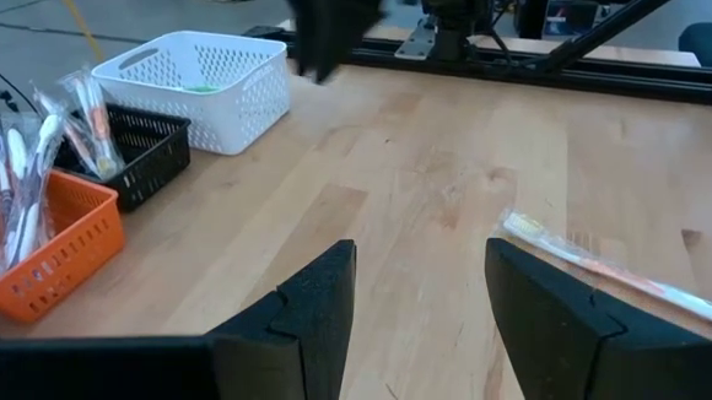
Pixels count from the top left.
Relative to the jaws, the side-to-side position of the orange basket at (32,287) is 26.5 cm left.
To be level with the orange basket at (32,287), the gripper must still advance 14.6 cm.
